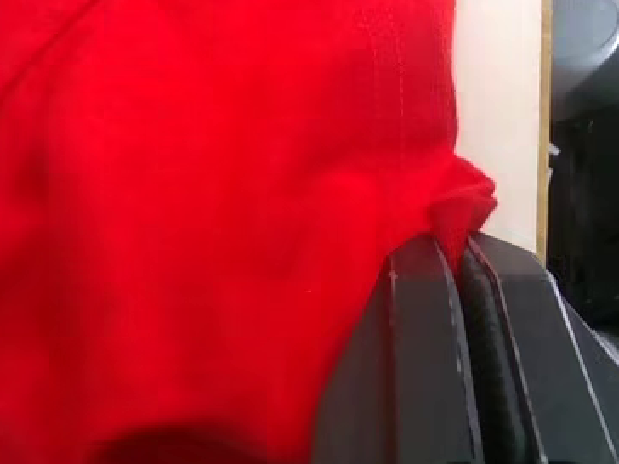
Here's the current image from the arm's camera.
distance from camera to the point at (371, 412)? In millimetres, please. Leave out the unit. 63
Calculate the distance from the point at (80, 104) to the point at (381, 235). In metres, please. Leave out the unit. 0.049
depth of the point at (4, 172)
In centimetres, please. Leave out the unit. 9.9
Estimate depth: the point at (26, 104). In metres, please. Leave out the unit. 0.103
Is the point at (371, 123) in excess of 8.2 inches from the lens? No.
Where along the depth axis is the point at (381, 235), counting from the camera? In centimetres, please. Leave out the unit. 9.2
